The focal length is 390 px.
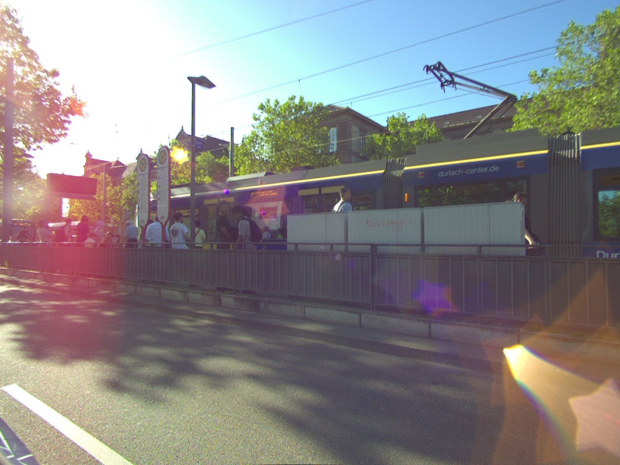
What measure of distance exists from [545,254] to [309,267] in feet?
10.5

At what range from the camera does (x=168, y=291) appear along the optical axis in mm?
8127

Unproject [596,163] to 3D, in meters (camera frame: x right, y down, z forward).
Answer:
(5.12, -1.20, 7.06)

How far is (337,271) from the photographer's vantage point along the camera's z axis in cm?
590

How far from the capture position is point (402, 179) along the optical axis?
9.22m

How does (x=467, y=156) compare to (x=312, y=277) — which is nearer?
(x=312, y=277)

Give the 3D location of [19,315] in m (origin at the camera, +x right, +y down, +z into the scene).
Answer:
(-5.75, 1.59, 7.51)

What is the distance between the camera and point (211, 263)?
24.8ft

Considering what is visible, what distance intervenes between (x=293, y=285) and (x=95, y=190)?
40.2 feet

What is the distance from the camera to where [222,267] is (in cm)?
742

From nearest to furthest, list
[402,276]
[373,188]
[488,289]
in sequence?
[488,289] < [402,276] < [373,188]

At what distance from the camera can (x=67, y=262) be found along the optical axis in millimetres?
11468

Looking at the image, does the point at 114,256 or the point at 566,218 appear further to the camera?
the point at 114,256

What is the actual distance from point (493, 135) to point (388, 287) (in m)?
4.97

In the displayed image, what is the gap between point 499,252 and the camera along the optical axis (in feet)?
15.4

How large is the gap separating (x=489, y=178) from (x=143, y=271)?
792cm

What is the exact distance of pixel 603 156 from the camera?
23.0 feet

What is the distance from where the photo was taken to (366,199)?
9.69 m

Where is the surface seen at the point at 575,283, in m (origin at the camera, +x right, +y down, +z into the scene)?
(2.80, 0.52, 4.16)

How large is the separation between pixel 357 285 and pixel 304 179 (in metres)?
5.97

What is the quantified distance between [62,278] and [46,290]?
0.67 metres

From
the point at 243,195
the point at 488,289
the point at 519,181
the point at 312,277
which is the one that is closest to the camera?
the point at 488,289

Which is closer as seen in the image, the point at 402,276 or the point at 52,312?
the point at 402,276
